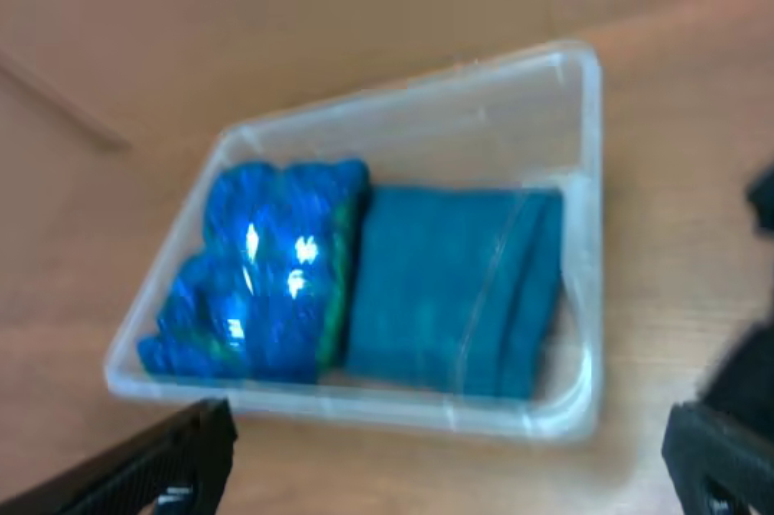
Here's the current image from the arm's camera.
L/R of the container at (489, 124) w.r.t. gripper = right
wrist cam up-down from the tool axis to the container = 0.1 inches up
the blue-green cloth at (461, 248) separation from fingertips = 11.2 inches
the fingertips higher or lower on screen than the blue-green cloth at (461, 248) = lower
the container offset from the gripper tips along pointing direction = 14.2 inches
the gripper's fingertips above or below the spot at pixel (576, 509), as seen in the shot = above
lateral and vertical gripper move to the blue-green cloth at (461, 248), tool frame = 0.3 inches right, 3.2 inches down
